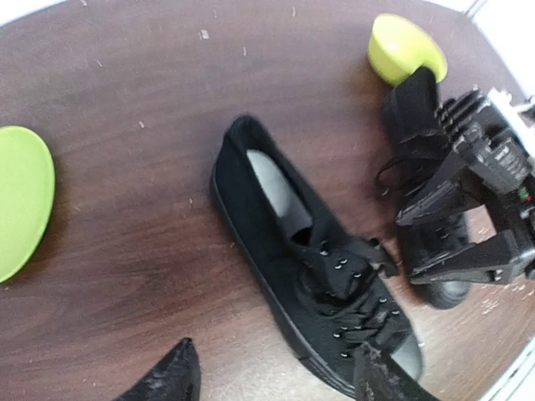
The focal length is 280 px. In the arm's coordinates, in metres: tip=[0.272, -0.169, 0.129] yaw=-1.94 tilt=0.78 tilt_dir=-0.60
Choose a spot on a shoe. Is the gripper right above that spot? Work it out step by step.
Shoe: pixel (316, 273)
Going straight down, the gripper lands at: (243, 325)
Offset right in the picture ≈ 0.041 m
Offset up in the picture ≈ 0.037 m
Picture right, in the arm's axes = (cos(yaw), sin(yaw)) = (cos(-1.94), sin(-1.94)) = (-0.361, -0.933)
Picture up, in the arm's axes = (-sin(yaw), cos(yaw)) = (0.933, -0.361)
Move = offset right × picture right + offset up × picture up = 0.041 × (-0.361, -0.933) + 0.037 × (0.933, -0.361) = (0.020, -0.052) m
Goal = tip + move = (0.272, -0.169) + (0.020, -0.052) = (0.292, -0.221) m
Distance to move = √(0.020² + (-0.052)²) = 0.056 m
Lined up (within 0.02 m)? 0.056 ≥ 0.02, so no
